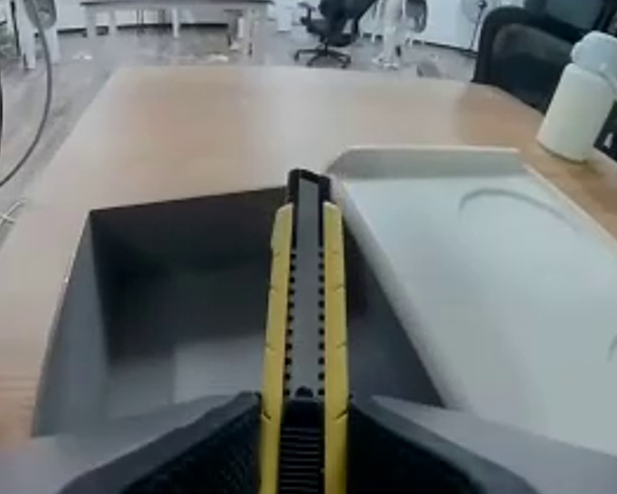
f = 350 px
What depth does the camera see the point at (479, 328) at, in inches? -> Estimated at 4 in.
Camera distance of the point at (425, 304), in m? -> Approximately 0.12 m.
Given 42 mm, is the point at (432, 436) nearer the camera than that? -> no
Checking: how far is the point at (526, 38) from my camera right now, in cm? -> Somewhere near 66 cm.
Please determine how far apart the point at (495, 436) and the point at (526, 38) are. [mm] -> Just about 911 mm.
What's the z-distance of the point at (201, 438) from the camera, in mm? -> It's about 76 mm away.
